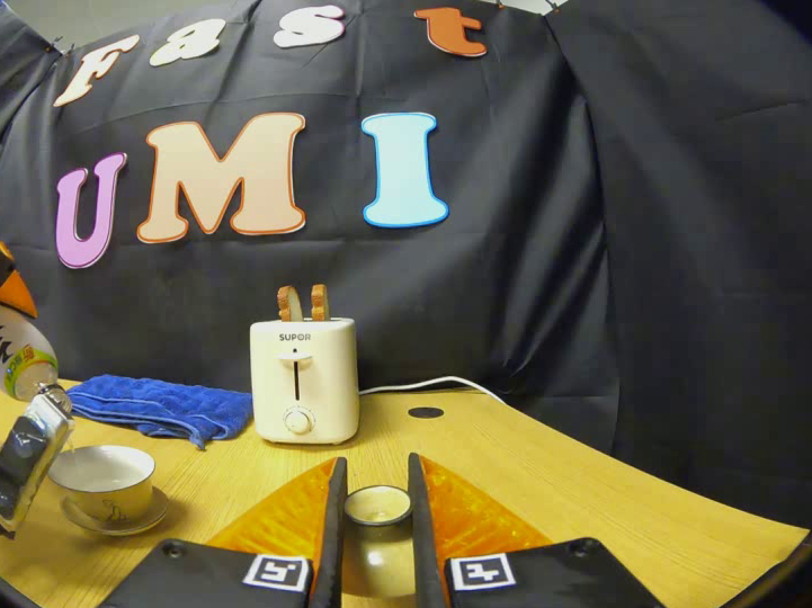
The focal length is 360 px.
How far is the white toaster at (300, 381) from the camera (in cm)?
46.2
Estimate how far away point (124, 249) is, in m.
0.701
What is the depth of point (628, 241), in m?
0.700
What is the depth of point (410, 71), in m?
0.767
